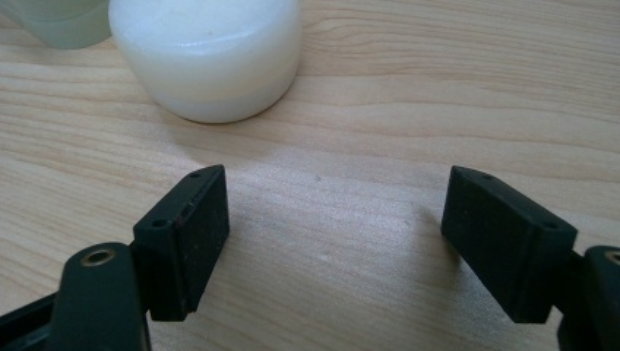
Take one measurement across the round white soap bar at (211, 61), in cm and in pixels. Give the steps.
Physical size ≈ 5.6 cm
Edge pixels: (129, 61), (297, 61)
Size in the image = 297 - 129 = 168 px
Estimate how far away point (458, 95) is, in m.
0.132
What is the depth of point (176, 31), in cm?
9.6
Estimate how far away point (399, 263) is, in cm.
10.0
